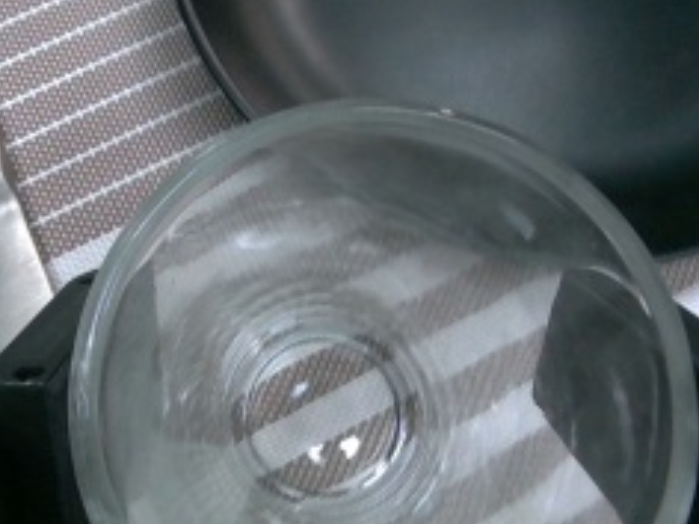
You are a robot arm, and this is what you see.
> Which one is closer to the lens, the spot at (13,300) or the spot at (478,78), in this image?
spot at (13,300)
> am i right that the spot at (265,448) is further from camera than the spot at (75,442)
yes
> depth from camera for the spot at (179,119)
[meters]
0.187
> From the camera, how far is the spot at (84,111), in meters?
0.185
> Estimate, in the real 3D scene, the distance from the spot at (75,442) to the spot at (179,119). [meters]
0.136
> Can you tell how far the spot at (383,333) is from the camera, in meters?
0.168
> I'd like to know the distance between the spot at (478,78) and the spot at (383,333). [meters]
0.082
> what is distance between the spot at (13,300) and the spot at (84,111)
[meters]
0.059
